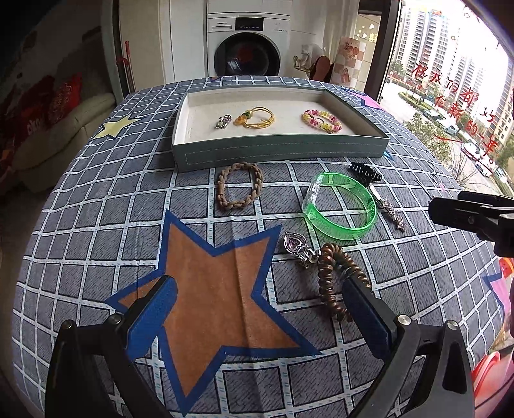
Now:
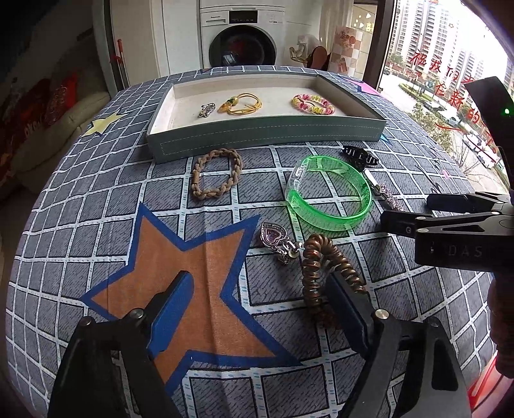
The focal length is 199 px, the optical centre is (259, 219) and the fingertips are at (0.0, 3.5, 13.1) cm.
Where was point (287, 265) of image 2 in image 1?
[308, 269]
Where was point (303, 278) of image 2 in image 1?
[319, 279]
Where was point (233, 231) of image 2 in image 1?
[259, 239]
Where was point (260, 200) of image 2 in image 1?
[281, 211]
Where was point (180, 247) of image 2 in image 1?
[210, 252]
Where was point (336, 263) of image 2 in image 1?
[347, 267]
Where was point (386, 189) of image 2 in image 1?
[388, 202]
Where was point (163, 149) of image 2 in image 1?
[186, 160]
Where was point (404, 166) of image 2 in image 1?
[405, 181]
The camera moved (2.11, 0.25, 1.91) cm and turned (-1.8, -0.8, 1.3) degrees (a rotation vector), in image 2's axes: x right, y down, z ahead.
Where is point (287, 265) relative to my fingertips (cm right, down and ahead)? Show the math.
Match in image 1: (308, 269)
Lens distortion: small
Without the rotation = (308, 269) rotated by (1.8, 0.8, -1.3) degrees = (312, 261)
Parallax in x = 312 - 287 = 25 px
Pixels from centre = 312 - 259 = 53 px
Depth = (focal length * move right - pixels from centre * move ahead) / parallax = (199 * 2.11 - 53 * 1.91) / 25 = (419.89 - 101.23) / 25 = 318.66 / 25 = 12.7 cm
Right of the camera = (x - centre x) * depth / focal length = (287 - 259) * 12.7 / 199 = 1.8 cm
Down from the camera = (y - centre y) * depth / focal length = (265 - 219) * 12.7 / 199 = 2.9 cm
Offset = (right, down, depth) - fingertips = (1.8, 2.9, 12.7) - (0.0, 3.5, 13.1) = (1.8, -0.6, -0.4) cm
Would the fingertips close on that exact spot? yes
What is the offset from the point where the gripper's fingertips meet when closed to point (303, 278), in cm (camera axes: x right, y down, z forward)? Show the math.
Match in image 1: (319, 279)
Lens distortion: too large to triangulate
Estimated depth: about 11.4 cm
Right of the camera = (x - centre x) * depth / focal length = (303 - 259) * 11.4 / 199 = 2.5 cm
Down from the camera = (y - centre y) * depth / focal length = (278 - 219) * 11.4 / 199 = 3.4 cm
Offset = (right, down, depth) - fingertips = (2.5, 3.4, 11.4) - (0.0, 3.5, 13.1) = (2.5, -0.1, -1.7) cm
Would the fingertips close on that exact spot? maybe
